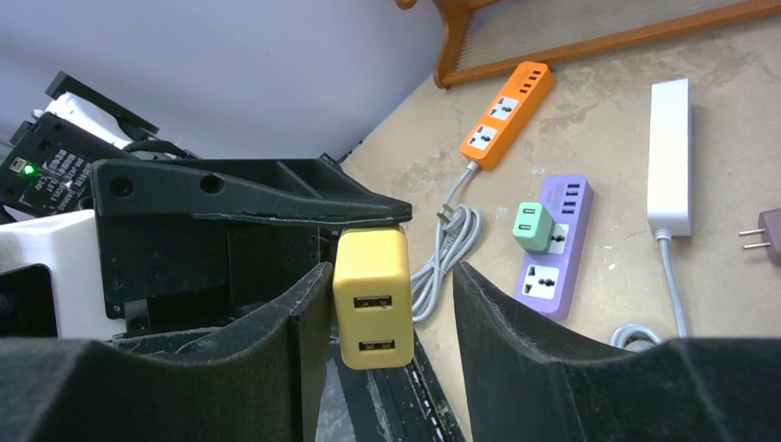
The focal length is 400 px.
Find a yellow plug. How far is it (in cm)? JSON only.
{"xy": [372, 287], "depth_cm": 12.9}
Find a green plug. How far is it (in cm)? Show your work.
Location: (532, 229)
Edges: (528, 250), (538, 201)
Span in pixels = √((538 - 528)² + (250 - 201)²) = 50 px
Real span ≈ 5.1 cm
Depth = focal length × real span / span in pixels = 400 × 5.1 / 50 = 40.8 cm
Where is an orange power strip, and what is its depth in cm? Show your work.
Location: (503, 122)
Edges: (474, 161), (544, 64)
Span in pixels = √((544 - 474)² + (161 - 64)²) = 120 px
Real span ≈ 16.0 cm
Depth = focal length × real span / span in pixels = 400 × 16.0 / 120 = 53.3 cm
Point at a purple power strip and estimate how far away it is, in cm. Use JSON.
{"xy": [549, 269], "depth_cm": 41.3}
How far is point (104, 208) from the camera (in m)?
0.153
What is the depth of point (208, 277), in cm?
18.9
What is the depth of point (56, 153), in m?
0.209
